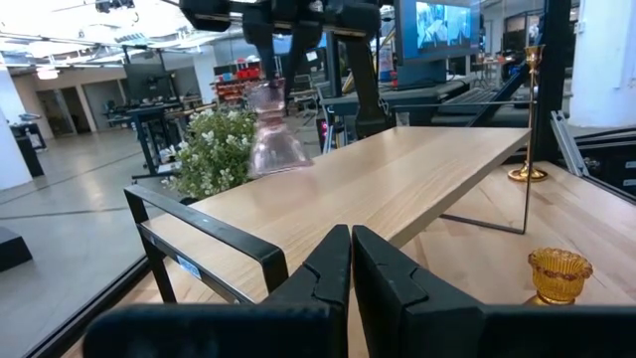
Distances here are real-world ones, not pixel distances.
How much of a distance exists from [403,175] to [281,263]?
7.19 inches

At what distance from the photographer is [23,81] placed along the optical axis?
3.612 meters

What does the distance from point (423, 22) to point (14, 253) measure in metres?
2.716

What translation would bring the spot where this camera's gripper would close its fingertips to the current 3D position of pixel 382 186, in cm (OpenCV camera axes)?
(4.4, -1.5, 17.4)

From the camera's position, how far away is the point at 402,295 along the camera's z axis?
0.061 m

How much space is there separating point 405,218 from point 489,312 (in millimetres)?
189

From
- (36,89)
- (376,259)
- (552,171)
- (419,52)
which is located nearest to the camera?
(376,259)

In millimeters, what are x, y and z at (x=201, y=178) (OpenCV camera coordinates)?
(-166, -5, 446)

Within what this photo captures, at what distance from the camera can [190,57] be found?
3502mm

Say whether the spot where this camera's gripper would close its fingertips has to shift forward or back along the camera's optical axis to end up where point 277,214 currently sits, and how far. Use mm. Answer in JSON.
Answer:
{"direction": "forward", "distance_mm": 148}

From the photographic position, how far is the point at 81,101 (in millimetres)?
3787

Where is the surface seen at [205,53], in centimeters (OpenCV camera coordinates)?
(-123.6, -137.9, 342.2)

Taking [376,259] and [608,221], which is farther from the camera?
[608,221]

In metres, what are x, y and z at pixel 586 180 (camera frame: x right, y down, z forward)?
(0.490, -0.003, 0.586)

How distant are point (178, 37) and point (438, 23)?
10.667 ft

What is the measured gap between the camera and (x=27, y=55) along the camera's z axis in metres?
3.451

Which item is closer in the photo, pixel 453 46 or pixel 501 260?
pixel 501 260

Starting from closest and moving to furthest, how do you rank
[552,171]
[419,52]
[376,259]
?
[376,259]
[552,171]
[419,52]

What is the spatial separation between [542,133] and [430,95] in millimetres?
368

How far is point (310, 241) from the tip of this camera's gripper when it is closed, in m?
0.102

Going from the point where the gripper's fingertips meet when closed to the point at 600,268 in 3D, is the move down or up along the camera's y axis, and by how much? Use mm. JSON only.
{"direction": "down", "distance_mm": 83}

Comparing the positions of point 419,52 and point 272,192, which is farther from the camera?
point 419,52

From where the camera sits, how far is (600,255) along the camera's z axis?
402 mm

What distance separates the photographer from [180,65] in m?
3.503

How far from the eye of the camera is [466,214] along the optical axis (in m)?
0.542

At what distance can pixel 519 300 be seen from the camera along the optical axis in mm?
351
